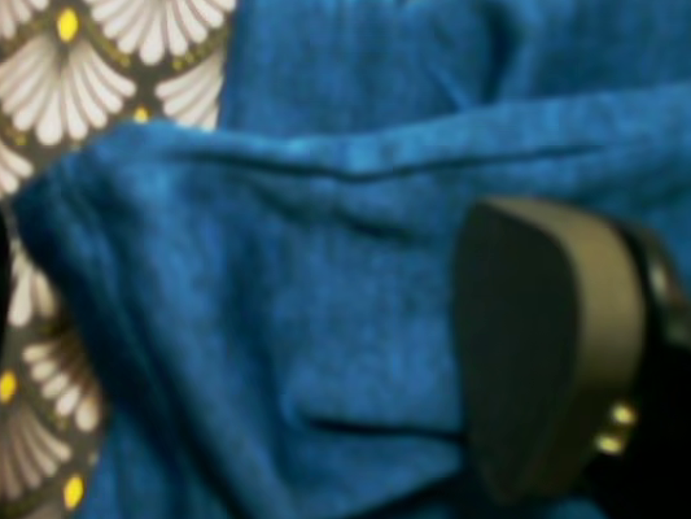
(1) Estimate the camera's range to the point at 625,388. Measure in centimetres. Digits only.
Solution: 7.9
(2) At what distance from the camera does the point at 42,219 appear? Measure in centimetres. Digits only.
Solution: 13.0
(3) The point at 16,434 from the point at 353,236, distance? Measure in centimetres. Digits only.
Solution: 8.6
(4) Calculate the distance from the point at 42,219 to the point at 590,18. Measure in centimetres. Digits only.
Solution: 10.8
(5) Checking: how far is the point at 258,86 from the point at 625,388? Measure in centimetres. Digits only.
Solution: 8.7
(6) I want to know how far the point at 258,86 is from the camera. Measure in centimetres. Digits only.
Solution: 13.6
